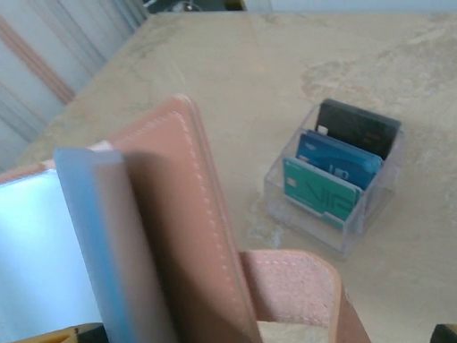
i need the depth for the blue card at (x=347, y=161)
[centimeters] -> 33.2 cm or so.
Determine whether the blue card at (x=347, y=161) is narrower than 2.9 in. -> yes
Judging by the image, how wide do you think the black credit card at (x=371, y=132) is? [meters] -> Around 0.034 m across.
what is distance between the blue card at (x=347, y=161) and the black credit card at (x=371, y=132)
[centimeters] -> Close to 3.5 cm.
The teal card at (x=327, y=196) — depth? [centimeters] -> Close to 34.0 cm.
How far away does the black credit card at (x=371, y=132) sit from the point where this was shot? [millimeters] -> The camera is 329 mm from the black credit card at (x=371, y=132).
